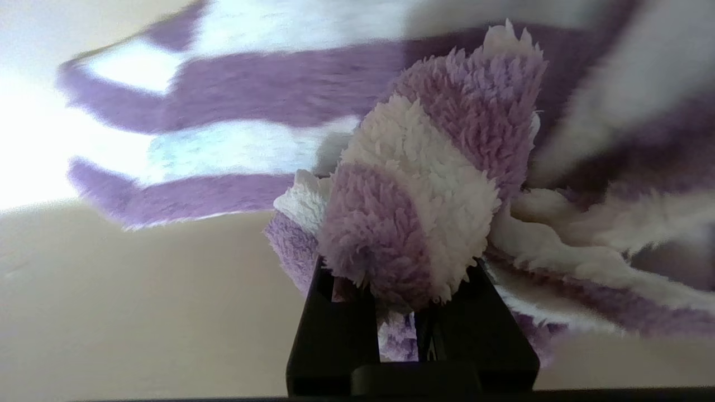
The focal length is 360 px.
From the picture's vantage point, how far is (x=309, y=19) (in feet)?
0.418

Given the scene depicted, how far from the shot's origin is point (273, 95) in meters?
0.144

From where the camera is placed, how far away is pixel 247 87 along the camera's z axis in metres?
0.145

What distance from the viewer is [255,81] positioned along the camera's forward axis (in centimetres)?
14.3

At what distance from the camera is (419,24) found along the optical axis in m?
0.123
